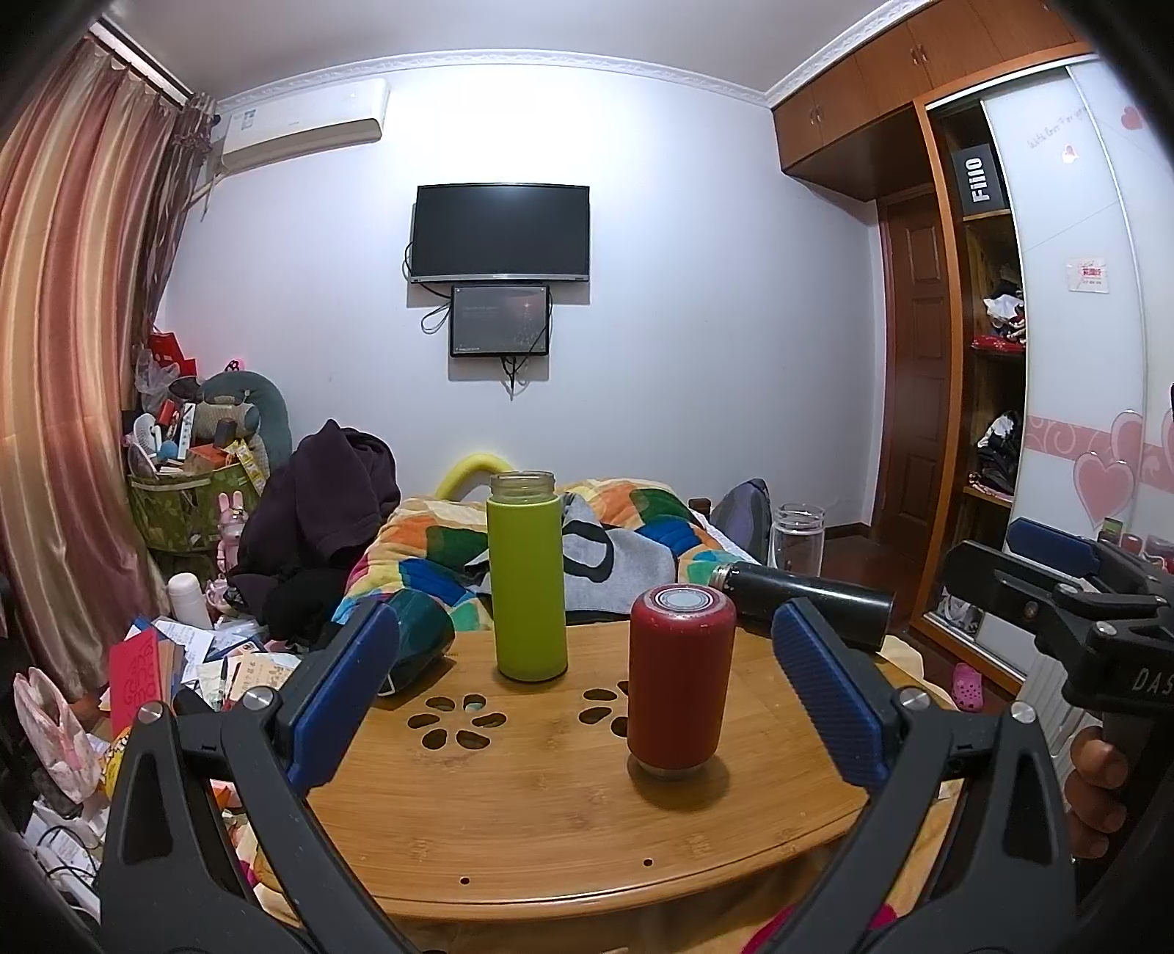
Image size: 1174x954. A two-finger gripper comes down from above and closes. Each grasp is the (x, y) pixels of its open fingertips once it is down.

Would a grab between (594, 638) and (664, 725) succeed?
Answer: No

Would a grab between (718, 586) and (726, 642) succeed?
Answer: No

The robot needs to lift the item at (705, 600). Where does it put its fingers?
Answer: [[611, 643], [750, 649]]

